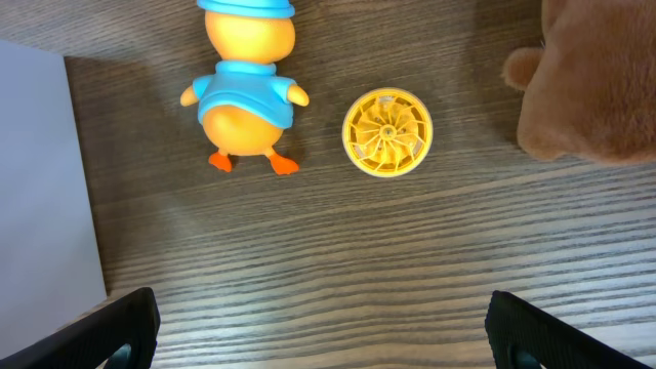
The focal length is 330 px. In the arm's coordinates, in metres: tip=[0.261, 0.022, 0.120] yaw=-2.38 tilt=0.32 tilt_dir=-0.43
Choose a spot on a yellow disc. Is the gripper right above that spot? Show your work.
Yellow disc: at (387, 123)
Spot straight below the gripper: (350, 209)
Error right in the image ≈ 0.022 m
Error up in the image ≈ 0.056 m
Image right, in the arm's axes = (cos(yaw), sin(yaw)) = (cos(-2.38), sin(-2.38)) = (-0.724, -0.690)
Image up, in the arm's axes = (-sin(yaw), cos(yaw)) = (0.690, -0.724)
Move = error right · image right + error up · image up = 0.022 · (-0.724, -0.690) + 0.056 · (0.690, -0.724) = (0.023, -0.056) m
Goal = tip + move = (0.261, 0.022) + (0.023, -0.056) = (0.284, -0.034) m
Distance to move = √(0.023² + (-0.056)²) = 0.061 m
Lined up (within 0.02 m)? 0.061 ≥ 0.02, so no
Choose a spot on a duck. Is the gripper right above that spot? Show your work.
Duck: at (244, 97)
Spot straight below the gripper: (350, 209)
Error right in the image ≈ -0.056 m
Error up in the image ≈ 0.069 m
Image right, in the arm's axes = (cos(yaw), sin(yaw)) = (cos(-2.38), sin(-2.38)) = (-0.724, -0.690)
Image up, in the arm's axes = (-sin(yaw), cos(yaw)) = (0.690, -0.724)
Move = error right · image right + error up · image up = -0.056 · (-0.724, -0.690) + 0.069 · (0.690, -0.724) = (0.088, -0.011) m
Goal = tip + move = (0.261, 0.022) + (0.088, -0.011) = (0.349, 0.011) m
Distance to move = √(0.088² + (-0.011)²) = 0.089 m
Lined up (within 0.02 m)? 0.089 ≥ 0.02, so no
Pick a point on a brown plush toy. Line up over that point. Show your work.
Brown plush toy: at (586, 77)
Spot straight below the gripper: (350, 209)
Error right in the image ≈ 0.106 m
Error up in the image ≈ 0.075 m
Image right, in the arm's axes = (cos(yaw), sin(yaw)) = (cos(-2.38), sin(-2.38)) = (-0.724, -0.690)
Image up, in the arm's axes = (-sin(yaw), cos(yaw)) = (0.690, -0.724)
Move = error right · image right + error up · image up = 0.106 · (-0.724, -0.690) + 0.075 · (0.690, -0.724) = (-0.025, -0.127) m
Goal = tip + move = (0.261, 0.022) + (-0.025, -0.127) = (0.236, -0.105) m
Distance to move = √((-0.025)² + (-0.127)²) = 0.129 m
Lined up before the move (within 0.02 m)? 0.129 ≥ 0.02, so no
